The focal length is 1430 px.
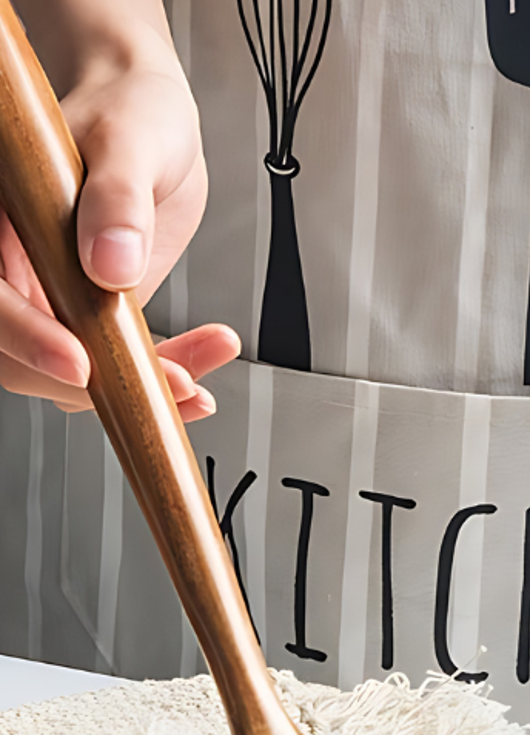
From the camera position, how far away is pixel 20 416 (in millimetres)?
1018

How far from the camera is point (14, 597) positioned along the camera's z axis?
1047 mm

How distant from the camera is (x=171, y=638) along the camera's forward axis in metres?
0.93

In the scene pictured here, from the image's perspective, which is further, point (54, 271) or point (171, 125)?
point (171, 125)

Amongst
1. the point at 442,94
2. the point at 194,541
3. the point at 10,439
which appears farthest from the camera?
the point at 10,439

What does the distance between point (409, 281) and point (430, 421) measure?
0.27 ft

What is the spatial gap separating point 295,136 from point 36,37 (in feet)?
0.50

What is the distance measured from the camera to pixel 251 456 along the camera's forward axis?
876 mm

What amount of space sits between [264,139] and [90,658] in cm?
39

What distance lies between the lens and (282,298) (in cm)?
86

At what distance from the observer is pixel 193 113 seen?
713 mm

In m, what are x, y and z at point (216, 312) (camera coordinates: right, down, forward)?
(-0.03, -0.03, 0.88)

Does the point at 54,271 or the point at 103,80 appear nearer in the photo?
the point at 54,271

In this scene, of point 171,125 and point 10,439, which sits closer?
point 171,125

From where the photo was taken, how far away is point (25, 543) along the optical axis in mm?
1029

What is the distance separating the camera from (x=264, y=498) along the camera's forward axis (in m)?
0.88

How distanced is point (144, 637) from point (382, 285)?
0.95ft

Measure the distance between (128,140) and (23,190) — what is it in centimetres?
9

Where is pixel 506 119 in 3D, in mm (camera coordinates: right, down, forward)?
(135, -138, 815)

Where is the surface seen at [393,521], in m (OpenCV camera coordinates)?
(0.08, 0.09, 0.84)

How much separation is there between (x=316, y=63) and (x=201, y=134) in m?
0.08

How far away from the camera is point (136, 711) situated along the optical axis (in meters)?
0.61

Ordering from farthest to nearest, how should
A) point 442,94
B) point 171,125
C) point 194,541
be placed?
point 442,94, point 171,125, point 194,541
